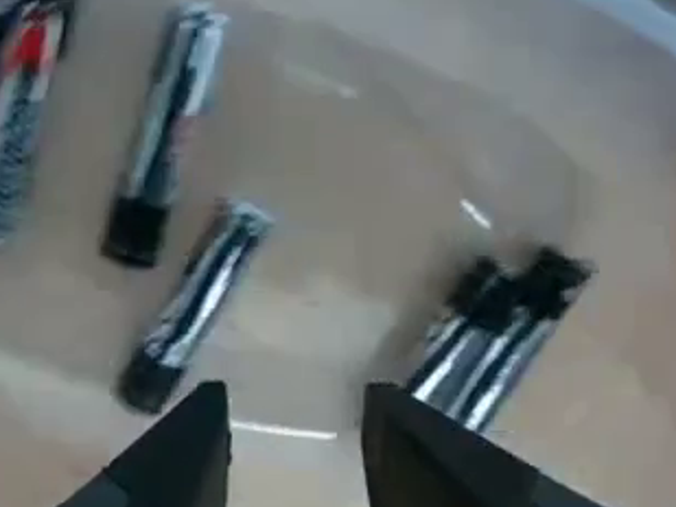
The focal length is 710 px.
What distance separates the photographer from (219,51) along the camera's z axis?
4.51 inches

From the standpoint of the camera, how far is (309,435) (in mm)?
144

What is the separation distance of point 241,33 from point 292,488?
0.299 feet

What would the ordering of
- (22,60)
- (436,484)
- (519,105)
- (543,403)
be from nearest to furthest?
(436,484)
(22,60)
(519,105)
(543,403)

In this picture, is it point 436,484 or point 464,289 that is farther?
point 464,289

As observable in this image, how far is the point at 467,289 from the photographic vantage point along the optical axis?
138 millimetres

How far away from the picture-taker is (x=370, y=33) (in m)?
0.121

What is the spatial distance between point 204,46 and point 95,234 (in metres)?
0.037

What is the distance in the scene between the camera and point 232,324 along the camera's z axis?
0.132 metres

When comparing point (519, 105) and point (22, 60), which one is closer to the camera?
point (22, 60)

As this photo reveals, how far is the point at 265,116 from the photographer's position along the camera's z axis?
0.120 meters

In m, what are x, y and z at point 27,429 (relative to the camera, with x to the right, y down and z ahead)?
(-0.061, 0.034, 0.131)

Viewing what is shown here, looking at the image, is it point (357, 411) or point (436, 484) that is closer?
point (436, 484)

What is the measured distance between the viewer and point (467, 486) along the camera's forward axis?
0.238 ft

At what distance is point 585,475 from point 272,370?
0.076 m

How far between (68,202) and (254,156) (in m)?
0.033

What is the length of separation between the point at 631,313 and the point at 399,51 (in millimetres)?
71

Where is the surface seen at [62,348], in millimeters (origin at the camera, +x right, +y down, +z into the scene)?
(-52, 18, 127)

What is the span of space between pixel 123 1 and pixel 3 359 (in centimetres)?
6.8

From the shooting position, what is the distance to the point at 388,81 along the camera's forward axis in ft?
0.407

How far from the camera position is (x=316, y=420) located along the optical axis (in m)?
0.143

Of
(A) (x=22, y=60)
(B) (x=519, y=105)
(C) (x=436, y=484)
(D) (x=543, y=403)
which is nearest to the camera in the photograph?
(C) (x=436, y=484)

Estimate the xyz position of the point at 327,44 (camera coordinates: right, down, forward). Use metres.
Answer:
(-0.002, -0.034, 0.119)
